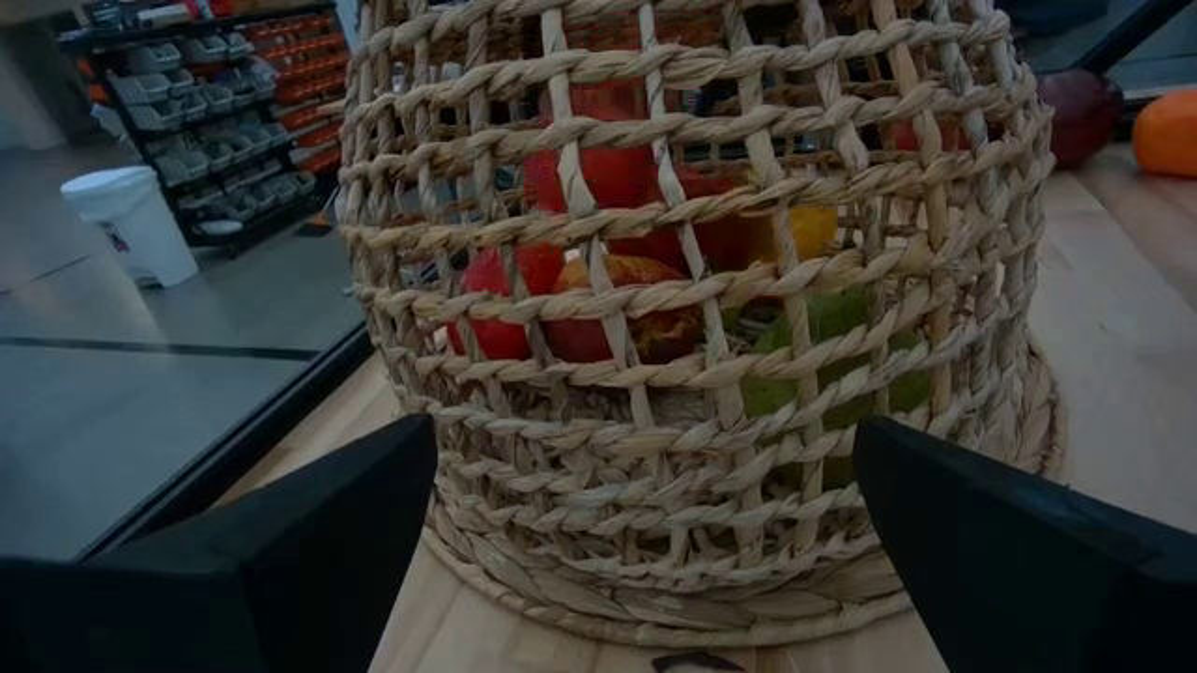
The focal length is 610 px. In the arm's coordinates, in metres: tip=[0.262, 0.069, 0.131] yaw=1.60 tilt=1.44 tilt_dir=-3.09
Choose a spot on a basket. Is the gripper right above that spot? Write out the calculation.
Basket: pixel (711, 374)
Where the gripper would land: below the picture
Error right in the picture ≈ 0.017 m
Error up in the picture ≈ 0.066 m
Picture right, in the arm's axes = (cos(yaw), sin(yaw)) = (cos(1.60), sin(1.60)) = (-0.029, 1.000)
Picture up, in the arm's axes = (-sin(yaw), cos(yaw)) = (-1.000, -0.029)
Move = error right × picture right + error up × picture up = 0.017 × (-0.029, 1.000) + 0.066 × (-1.000, -0.029) = (-0.066, 0.015) m
Goal = tip + move = (0.262, 0.069) + (-0.066, 0.015) = (0.196, 0.084) m
Distance to move = √((-0.066)² + 0.015²) = 0.068 m
Lined up (within 0.02 m)? 0.068 ≥ 0.02, so no
